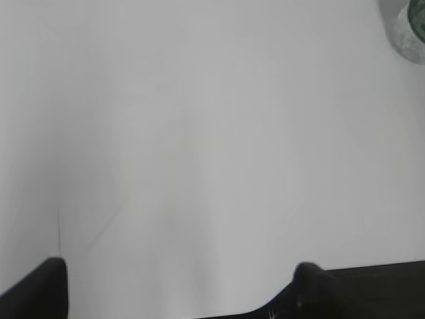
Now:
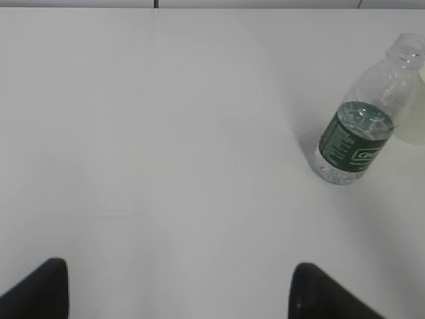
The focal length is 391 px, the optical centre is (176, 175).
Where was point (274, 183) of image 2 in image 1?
[338, 59]
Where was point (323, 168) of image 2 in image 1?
[403, 40]
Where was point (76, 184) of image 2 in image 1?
[85, 52]
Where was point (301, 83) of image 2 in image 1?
out of view
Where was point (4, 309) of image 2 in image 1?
on the gripper
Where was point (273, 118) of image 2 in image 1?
out of view
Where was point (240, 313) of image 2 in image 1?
[276, 223]
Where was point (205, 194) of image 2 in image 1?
[248, 73]
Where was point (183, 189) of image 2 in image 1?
[221, 65]
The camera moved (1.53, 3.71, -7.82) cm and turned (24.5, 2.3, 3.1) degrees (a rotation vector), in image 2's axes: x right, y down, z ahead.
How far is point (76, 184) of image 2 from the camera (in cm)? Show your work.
Match in image 1: (85, 52)
Lens distortion: small
With the camera's turn undone = (85, 52) rotated by (-24.5, -2.3, -3.1) degrees = (70, 228)
Parallax in y = 228 - 184 = 44 px
Pixels from centre = 228 - 175 = 53 px
Depth = (focal length * move down - pixels from centre * move ahead) / parallax = (391 * 3.71 - 53 * (-7.82)) / 44 = (1450.61 - (-414.46)) / 44 = 1865.07 / 44 = 42.4 cm
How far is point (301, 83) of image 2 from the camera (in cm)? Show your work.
Match in image 1: out of view, so can't triangulate
Depth by eye: about 57.1 cm
